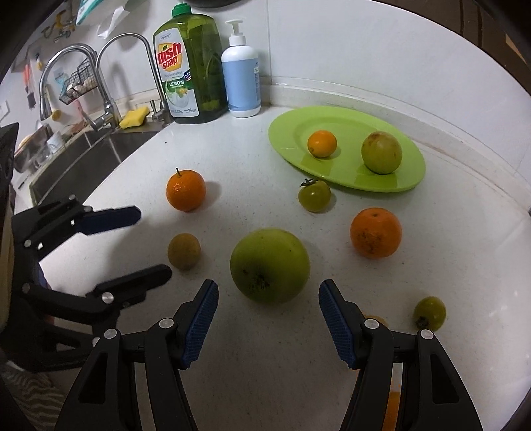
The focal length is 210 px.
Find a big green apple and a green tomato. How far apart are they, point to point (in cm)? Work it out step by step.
Big green apple: at (270, 265), depth ~ 11.0 cm
Green tomato: at (314, 196), depth ~ 17.2 cm
Offset across the image ~ 6.1 cm
Depth offset = 17.2 - 11.0 = 6.2 cm
Straight-line distance = sqrt(offset across the image**2 + depth offset**2) = sqrt(6.1**2 + 6.2**2) = 8.7 cm
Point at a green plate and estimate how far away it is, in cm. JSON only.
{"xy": [285, 139], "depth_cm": 24.1}
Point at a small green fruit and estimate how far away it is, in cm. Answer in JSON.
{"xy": [430, 312], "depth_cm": 10.0}
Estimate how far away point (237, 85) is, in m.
0.27
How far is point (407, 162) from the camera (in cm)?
21.3
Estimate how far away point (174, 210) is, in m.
0.20
